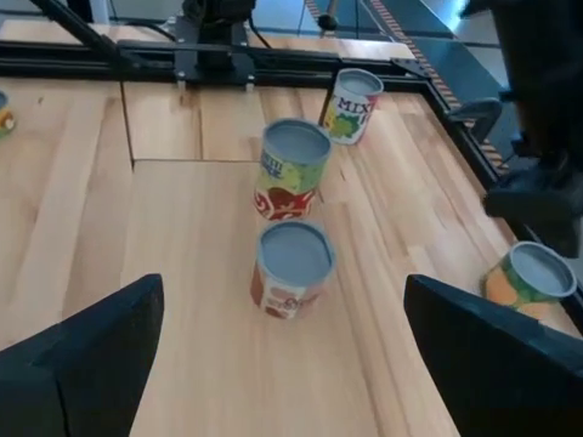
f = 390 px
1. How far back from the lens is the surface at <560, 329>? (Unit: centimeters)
Looks like 45.0 cm.
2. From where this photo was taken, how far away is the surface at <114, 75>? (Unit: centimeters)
That's 58.6 cm.
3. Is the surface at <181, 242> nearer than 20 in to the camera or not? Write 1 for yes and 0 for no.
1
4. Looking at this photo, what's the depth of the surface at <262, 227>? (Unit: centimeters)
Depth: 39.9 cm.
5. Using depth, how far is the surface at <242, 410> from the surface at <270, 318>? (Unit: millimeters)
Looks like 78 mm.
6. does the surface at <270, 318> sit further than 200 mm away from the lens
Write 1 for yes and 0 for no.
1
